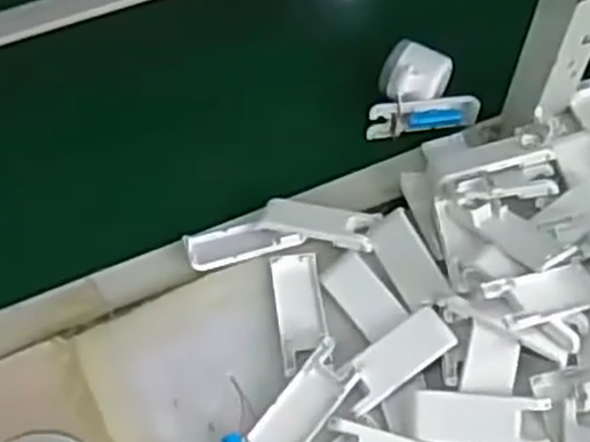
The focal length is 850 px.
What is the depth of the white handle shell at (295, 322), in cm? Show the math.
Opposite edges: (276, 256), (292, 377)
Actual size ≈ 10.2 cm
Apparent size = √((292 - 276)² + (377 - 256)²) = 122 px
Depth = focal length · actual size / apparent size = 850 · 10.2 / 122 = 71.1 cm
